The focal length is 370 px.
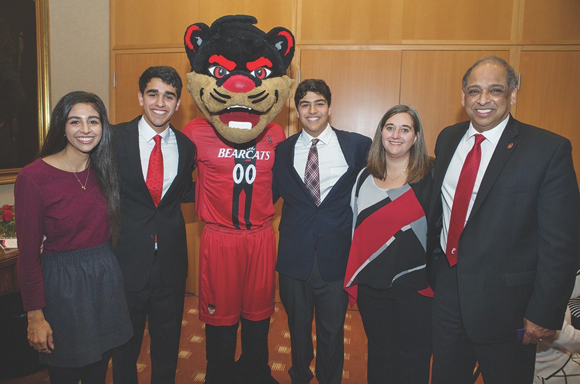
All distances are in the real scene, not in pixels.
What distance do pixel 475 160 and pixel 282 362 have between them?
1.95 metres

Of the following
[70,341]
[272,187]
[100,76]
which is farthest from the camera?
[100,76]

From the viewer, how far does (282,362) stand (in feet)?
8.87

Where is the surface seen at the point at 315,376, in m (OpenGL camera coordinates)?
(0.16, -1.18, -2.38)

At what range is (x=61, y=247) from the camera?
5.07 feet

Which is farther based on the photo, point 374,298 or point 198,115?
point 198,115

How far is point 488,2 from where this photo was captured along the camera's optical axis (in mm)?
3311

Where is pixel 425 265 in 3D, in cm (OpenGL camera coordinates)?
(66, -36, -182)

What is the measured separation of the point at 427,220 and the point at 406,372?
30.4 inches

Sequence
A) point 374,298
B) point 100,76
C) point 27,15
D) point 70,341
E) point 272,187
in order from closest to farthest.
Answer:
point 70,341
point 374,298
point 272,187
point 27,15
point 100,76

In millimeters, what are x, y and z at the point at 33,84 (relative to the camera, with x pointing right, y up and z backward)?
(-2014, 849, -2939)

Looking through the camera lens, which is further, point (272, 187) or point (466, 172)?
point (272, 187)

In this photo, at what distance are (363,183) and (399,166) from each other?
208 millimetres

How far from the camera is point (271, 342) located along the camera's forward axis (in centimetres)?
300

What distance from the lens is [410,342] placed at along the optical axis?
72.6 inches

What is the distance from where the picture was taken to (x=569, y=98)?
335cm

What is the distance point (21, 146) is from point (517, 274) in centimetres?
335

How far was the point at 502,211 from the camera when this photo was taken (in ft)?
5.01

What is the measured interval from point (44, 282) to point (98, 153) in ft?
1.92

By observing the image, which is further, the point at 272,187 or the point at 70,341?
the point at 272,187

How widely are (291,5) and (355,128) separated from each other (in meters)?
1.31

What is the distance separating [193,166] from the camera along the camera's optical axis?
2.24 metres

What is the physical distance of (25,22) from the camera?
2.84m
